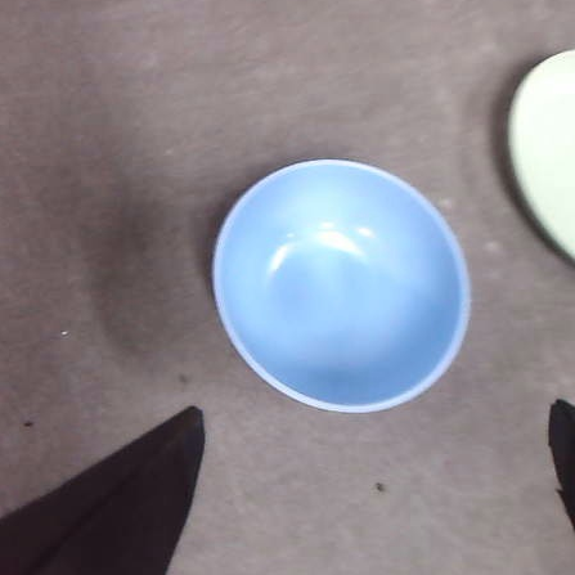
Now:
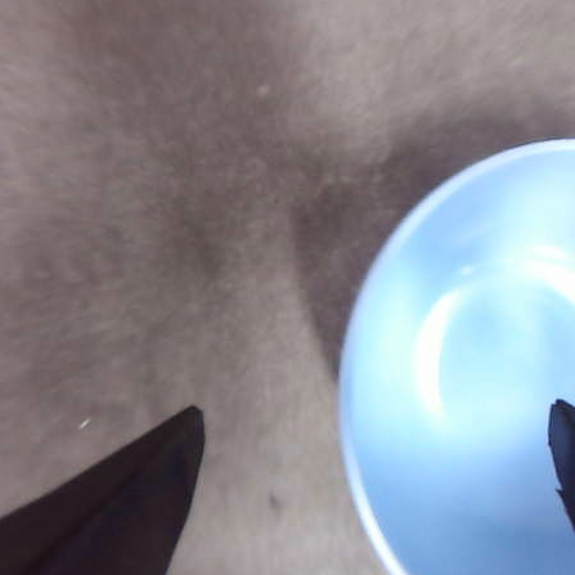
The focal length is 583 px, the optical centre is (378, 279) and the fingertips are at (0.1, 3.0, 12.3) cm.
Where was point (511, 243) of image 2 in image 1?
[306, 221]
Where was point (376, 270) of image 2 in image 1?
[222, 237]
